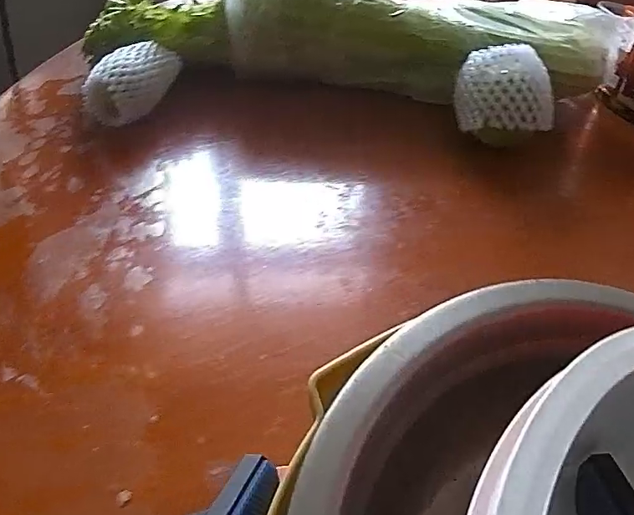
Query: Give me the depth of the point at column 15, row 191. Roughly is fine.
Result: Approximately 11 inches
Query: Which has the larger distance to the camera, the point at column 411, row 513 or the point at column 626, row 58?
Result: The point at column 626, row 58
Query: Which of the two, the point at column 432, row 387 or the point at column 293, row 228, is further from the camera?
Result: The point at column 293, row 228
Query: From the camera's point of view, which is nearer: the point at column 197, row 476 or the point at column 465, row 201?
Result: The point at column 197, row 476
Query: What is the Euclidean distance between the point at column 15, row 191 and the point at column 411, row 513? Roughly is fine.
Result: Approximately 12 inches
